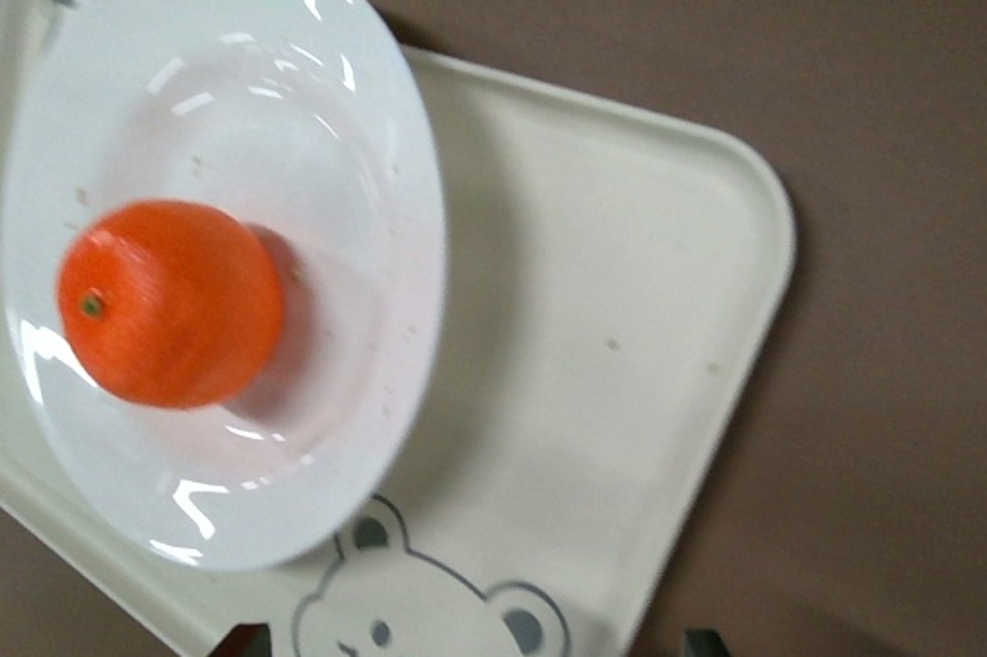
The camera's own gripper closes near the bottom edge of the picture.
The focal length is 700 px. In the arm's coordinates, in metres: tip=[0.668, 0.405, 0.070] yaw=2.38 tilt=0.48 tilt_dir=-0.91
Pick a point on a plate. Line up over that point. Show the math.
Plate: pixel (238, 83)
Spot straight below the gripper: (592, 566)
Error right in the image ≈ -0.135 m
Error up in the image ≈ 0.174 m
Image right, in the arm's axes = (cos(yaw), sin(yaw)) = (cos(2.38), sin(2.38)) = (-0.724, 0.690)
Image up, in the arm's axes = (-sin(yaw), cos(yaw)) = (-0.690, -0.724)
Move = error right × image right + error up × image up = -0.135 × (-0.724, 0.690) + 0.174 × (-0.690, -0.724) = (-0.022, -0.219) m
Target = tip + move = (0.668, 0.405) + (-0.022, -0.219) = (0.646, 0.186) m
Length of the move = √((-0.022)² + (-0.219)²) = 0.220 m
Lined up already (within 0.02 m)? 0.220 ≥ 0.02, so no
